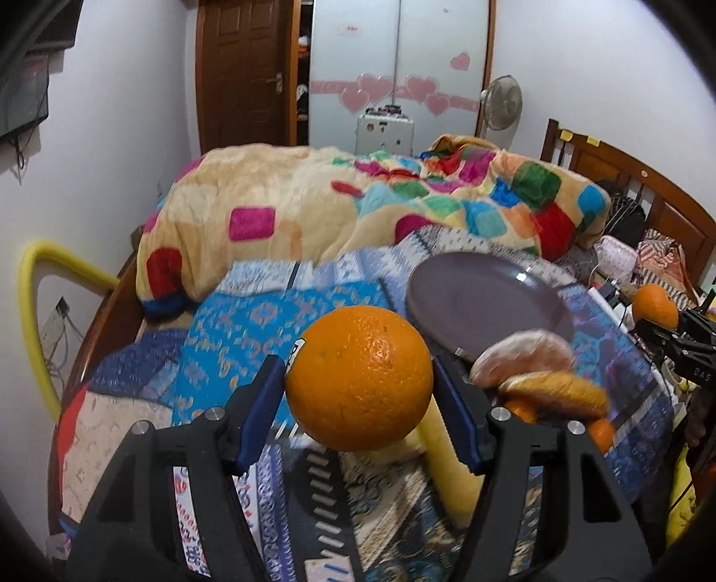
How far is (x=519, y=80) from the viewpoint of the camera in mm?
1301

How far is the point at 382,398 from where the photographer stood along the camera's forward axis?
9.0cm

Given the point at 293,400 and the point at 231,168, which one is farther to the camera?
the point at 231,168

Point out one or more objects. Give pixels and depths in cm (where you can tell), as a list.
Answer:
- grey plate (488,298): 29.2 cm
- colourful checked blanket (358,206): 54.9 cm
- orange (359,377): 9.1 cm
- yellow foam-covered rail (31,314)
- wooden headboard (650,189)

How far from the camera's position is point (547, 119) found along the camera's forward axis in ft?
3.981

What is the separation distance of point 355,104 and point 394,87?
1.067ft

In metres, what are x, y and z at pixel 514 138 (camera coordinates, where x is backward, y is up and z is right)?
(-1.571, 1.113, 1.146)

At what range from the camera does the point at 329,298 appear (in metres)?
0.286

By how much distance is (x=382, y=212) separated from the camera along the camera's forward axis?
1.571 feet

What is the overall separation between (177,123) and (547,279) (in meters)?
2.644

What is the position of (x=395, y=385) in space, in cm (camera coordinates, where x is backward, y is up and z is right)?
(-9.2, -3.4, 1.3)

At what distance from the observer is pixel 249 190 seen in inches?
21.21

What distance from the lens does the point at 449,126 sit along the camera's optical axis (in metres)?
1.834

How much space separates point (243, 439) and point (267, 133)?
2.655 m

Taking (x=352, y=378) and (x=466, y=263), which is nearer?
(x=352, y=378)

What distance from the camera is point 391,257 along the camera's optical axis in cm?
45.3

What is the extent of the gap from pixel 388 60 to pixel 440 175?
1.299 meters

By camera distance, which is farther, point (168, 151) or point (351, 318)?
point (168, 151)
